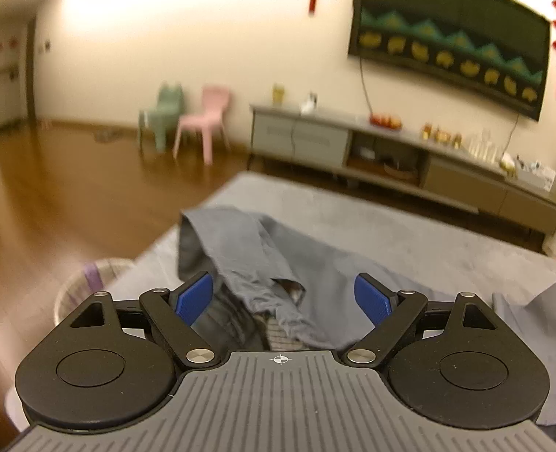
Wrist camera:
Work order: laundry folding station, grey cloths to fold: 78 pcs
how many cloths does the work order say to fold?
78 pcs
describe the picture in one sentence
A black gripper with blue parts is in front of grey fabric on a light surface, in a room with a wood-look floor, small chairs and a long cabinet under a wall-mounted screen.
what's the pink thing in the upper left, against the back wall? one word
Chair
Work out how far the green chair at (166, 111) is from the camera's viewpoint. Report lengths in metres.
1.85
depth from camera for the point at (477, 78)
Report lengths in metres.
1.24
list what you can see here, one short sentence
A black gripper with blue parts, draped grey cloth, a basket, two small chairs, a long low cabinet with small items on top, and a dark screen on the wall.
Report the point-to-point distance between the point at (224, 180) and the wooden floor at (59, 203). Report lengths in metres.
1.14
